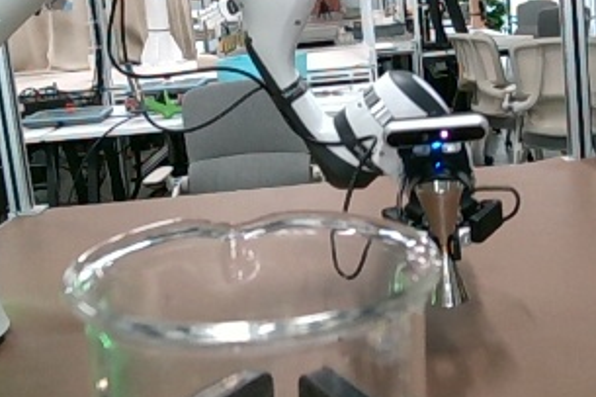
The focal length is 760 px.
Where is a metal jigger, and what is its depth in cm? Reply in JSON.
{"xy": [440, 198], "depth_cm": 82.6}
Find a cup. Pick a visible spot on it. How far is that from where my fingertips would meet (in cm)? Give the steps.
Where the fingertips would meet: pixel (293, 374), depth ≈ 16.4 cm
Cup: pixel (256, 349), depth ≈ 9.3 cm
Ahead = object depth - fingertip depth = 9.3 - 16.4 = -7.1 cm
Right of the fingertips ≈ 0.0 cm
Down from the fingertips ≈ -2.9 cm
Straight-line distance = sqrt(ahead^2 + right^2 + down^2) = sqrt((-7.1)^2 + 0.0^2 + (-2.9)^2) = 7.7 cm
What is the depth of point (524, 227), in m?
1.18
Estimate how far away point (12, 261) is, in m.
1.26
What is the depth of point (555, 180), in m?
1.41
